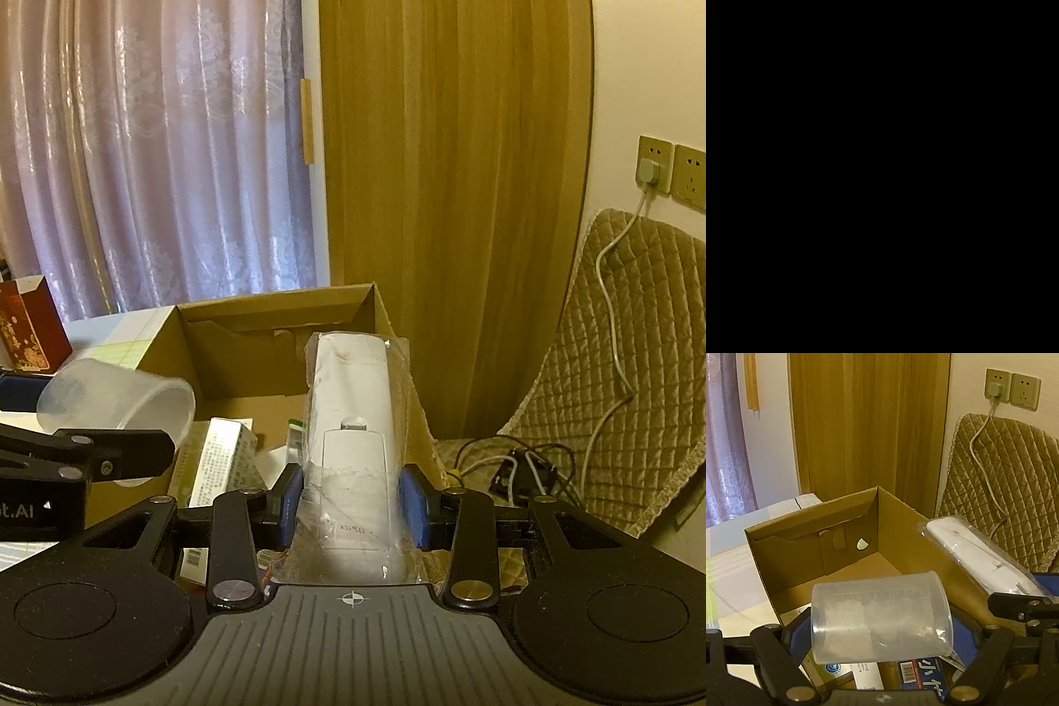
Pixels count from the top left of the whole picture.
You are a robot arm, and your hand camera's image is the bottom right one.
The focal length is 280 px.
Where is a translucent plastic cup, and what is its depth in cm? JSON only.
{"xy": [881, 619], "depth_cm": 12.9}
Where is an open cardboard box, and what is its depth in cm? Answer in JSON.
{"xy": [814, 531], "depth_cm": 38.9}
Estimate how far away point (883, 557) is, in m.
0.485
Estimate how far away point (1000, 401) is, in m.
0.646
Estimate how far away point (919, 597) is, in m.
0.136
